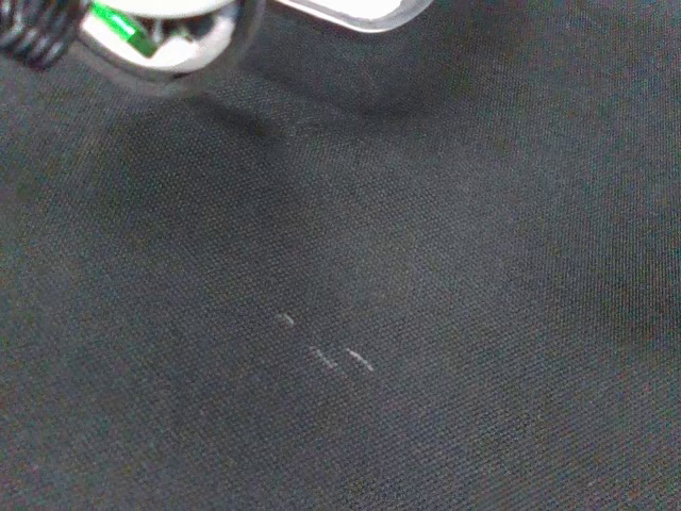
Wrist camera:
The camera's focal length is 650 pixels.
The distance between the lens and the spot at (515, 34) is 6 inches.
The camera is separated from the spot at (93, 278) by 5 inches.
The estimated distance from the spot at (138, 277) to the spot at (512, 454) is 3 inches.
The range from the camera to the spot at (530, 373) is 5 inches.
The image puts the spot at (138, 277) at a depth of 5 inches.
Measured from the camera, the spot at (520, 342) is 5 inches away.
